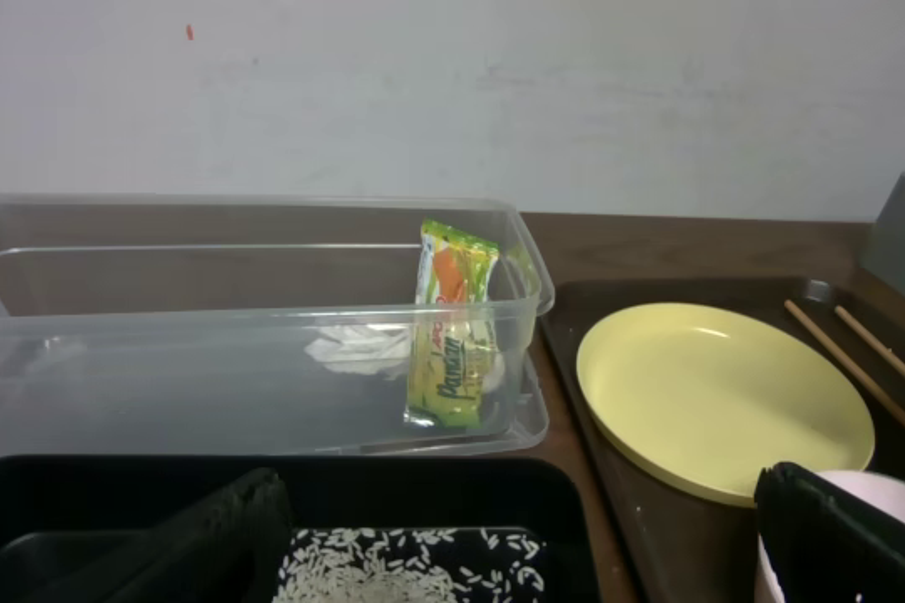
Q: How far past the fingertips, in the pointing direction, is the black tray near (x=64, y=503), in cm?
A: 10.5 centimeters
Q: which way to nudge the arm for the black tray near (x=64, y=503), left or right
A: left
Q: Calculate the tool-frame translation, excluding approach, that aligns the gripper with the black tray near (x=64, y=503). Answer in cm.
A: left: 20.3 centimeters; down: 11.4 centimeters
